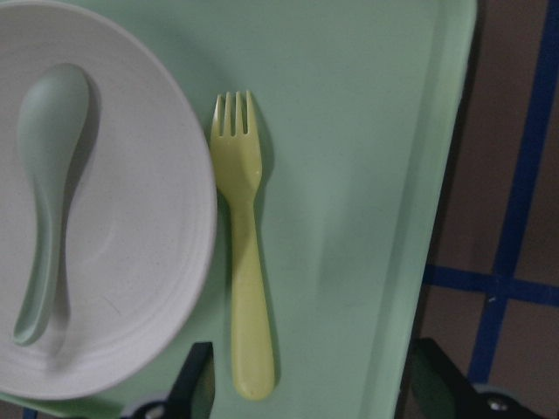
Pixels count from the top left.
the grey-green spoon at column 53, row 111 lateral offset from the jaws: left by 12.9 cm
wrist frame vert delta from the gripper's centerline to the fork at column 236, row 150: up by 8.3 cm
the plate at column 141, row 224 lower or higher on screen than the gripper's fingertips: higher
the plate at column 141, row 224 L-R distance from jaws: left by 8.8 cm
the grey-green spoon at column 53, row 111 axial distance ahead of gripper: 5.7 cm
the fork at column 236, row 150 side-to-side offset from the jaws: left by 3.5 cm
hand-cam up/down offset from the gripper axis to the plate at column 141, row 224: up by 4.4 cm
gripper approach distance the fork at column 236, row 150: 5.1 cm
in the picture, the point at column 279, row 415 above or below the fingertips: below
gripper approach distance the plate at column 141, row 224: 6.2 cm
